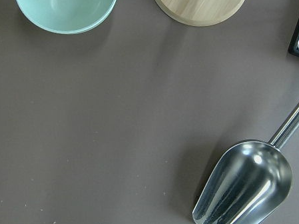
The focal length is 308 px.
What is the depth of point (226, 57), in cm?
44.9
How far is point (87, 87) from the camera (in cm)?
43.6
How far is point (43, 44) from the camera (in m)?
0.440
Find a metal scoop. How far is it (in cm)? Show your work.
Pixel: (247, 184)
Edges: (242, 141), (290, 187)
Size in the image = sqrt((290 - 242)^2 + (187 - 141)^2) = 66 px
Real size: about 8.4 cm
Distance = focal length * real size / size in the image = 308 * 8.4 / 66 = 39.2 cm
